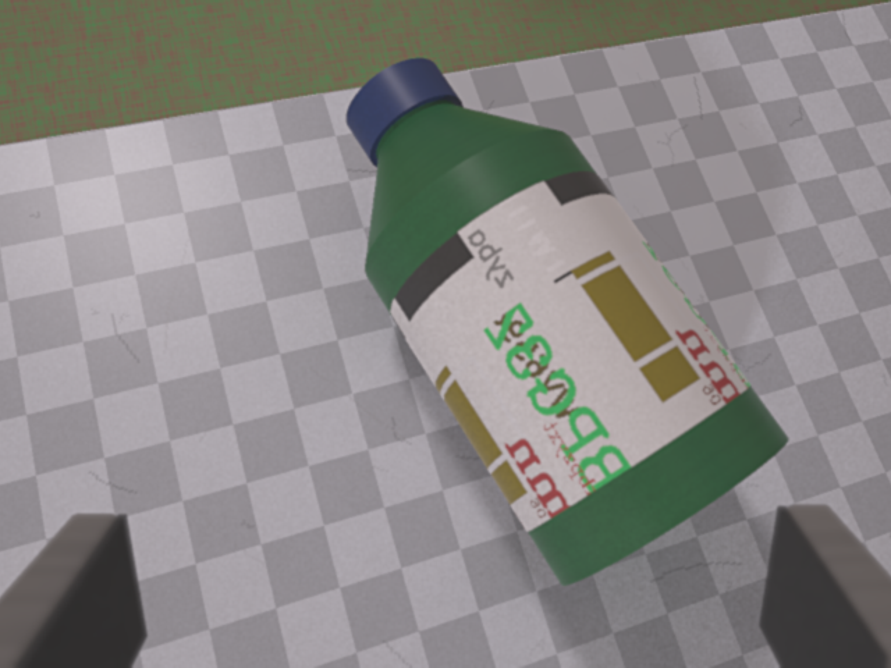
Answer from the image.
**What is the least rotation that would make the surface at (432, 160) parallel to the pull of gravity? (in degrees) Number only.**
46

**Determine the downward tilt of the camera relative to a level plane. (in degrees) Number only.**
69

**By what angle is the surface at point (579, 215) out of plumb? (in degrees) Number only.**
75

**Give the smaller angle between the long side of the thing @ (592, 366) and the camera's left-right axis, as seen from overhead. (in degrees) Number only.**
58

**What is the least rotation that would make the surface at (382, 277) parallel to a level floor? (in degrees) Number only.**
82

